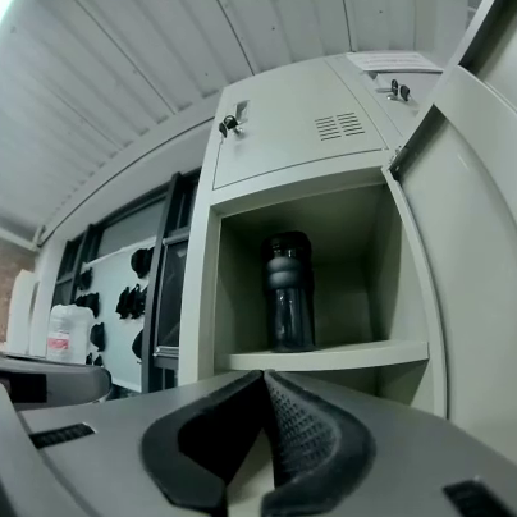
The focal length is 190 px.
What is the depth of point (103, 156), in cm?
166.1
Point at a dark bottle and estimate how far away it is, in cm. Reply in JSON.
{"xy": [289, 291], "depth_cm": 28.9}
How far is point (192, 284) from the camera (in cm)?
24.4
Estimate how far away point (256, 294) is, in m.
0.36
